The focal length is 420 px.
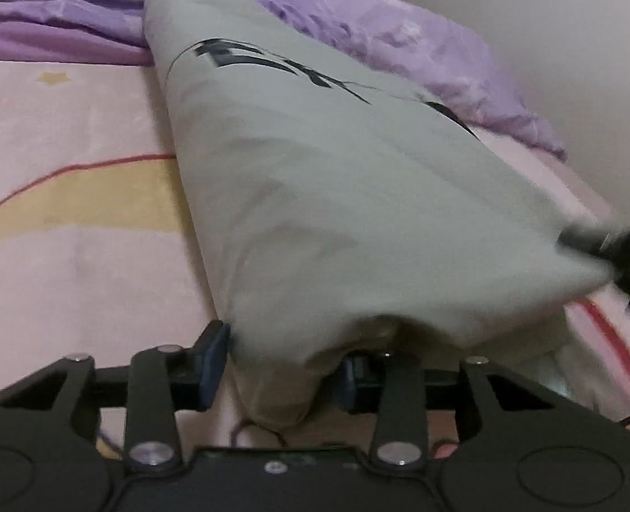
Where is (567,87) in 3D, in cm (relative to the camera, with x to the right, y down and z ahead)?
(91.6, -58.0, 121.8)

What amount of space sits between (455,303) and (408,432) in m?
0.054

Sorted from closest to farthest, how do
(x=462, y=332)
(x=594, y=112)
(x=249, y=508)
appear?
(x=249, y=508)
(x=462, y=332)
(x=594, y=112)

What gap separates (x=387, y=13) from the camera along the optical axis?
700 millimetres

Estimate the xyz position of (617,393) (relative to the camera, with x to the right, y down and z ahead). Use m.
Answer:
(0.252, 0.116, 0.267)

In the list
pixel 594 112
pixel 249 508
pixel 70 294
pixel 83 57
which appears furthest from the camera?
pixel 594 112

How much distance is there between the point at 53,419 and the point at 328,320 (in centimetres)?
7.1

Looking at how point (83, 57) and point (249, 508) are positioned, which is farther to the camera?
point (83, 57)

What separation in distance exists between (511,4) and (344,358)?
181.0cm

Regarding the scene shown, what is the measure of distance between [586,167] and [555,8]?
621 mm

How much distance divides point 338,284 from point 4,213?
172 millimetres

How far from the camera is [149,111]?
11.46 inches

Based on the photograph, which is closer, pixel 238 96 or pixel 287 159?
pixel 287 159

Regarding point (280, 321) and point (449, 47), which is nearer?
point (280, 321)

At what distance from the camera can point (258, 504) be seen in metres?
0.051

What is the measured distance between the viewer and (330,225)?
130 millimetres

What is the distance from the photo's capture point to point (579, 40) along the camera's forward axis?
44.61 inches

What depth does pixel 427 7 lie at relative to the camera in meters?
1.745

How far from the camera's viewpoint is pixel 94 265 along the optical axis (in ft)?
0.554

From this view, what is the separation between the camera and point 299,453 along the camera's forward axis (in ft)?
0.204

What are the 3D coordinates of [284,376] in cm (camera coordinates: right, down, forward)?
(-0.8, 3.5, 11.8)

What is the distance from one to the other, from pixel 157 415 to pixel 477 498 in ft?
0.185

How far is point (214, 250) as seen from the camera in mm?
160
